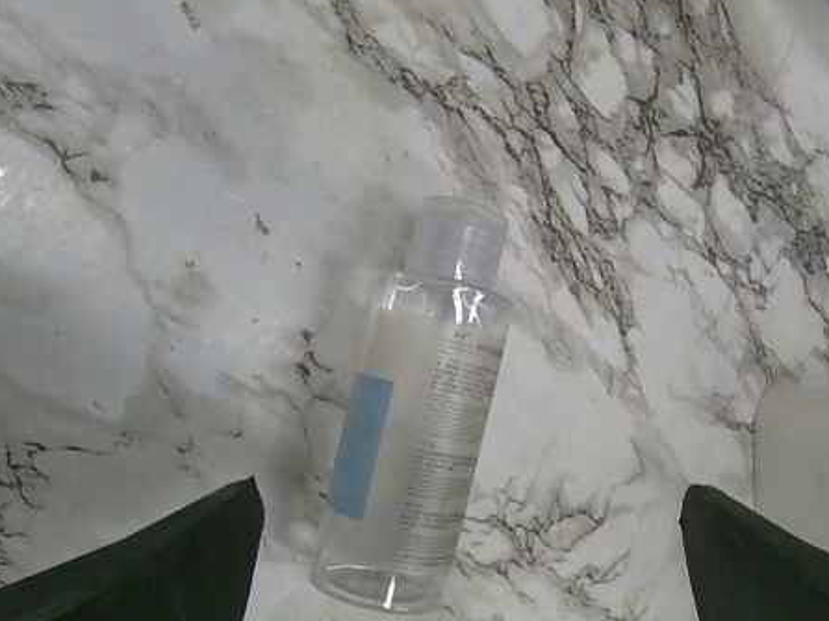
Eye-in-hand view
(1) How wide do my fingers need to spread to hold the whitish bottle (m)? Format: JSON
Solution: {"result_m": 0.038}
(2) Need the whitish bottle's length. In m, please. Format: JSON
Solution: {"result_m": 0.116}
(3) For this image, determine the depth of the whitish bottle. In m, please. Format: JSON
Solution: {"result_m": 0.198}
